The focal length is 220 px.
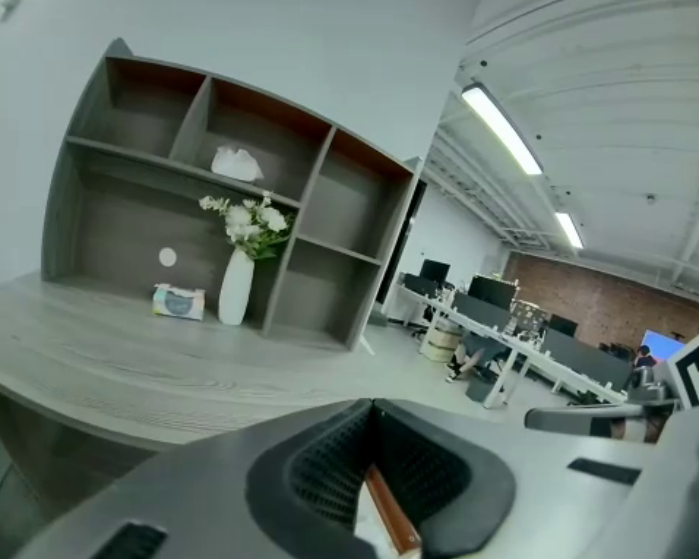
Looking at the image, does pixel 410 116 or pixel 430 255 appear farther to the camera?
pixel 430 255

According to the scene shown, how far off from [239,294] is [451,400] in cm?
217.1

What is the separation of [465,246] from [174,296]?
4693 millimetres

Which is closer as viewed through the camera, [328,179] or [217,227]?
[217,227]

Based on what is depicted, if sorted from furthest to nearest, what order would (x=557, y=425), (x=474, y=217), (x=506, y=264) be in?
(x=506, y=264) → (x=474, y=217) → (x=557, y=425)

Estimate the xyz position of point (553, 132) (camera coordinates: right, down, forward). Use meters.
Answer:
(1.957, -1.518, 1.441)

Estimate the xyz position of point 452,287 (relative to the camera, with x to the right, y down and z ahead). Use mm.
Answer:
(1599, 113, 3202)

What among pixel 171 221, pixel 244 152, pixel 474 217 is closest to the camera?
pixel 244 152

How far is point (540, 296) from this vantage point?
3835 millimetres

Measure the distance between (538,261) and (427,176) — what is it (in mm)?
3324

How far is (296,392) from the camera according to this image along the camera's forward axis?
0.368 metres

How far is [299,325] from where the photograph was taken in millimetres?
668

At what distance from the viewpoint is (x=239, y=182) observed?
1.405 feet

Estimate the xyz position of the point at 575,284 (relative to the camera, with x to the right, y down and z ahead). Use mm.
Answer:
(4566, 23, 3184)

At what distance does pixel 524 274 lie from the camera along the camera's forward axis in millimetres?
4293

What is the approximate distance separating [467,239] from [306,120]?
446.6 cm

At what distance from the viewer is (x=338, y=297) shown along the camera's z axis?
2.295ft

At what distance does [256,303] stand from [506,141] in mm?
2247

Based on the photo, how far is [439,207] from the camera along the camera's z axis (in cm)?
378.3

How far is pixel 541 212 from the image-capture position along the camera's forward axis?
2892 millimetres

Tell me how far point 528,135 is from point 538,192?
959 mm

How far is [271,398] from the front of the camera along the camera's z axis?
1.083 ft

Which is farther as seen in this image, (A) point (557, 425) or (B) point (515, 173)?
(B) point (515, 173)
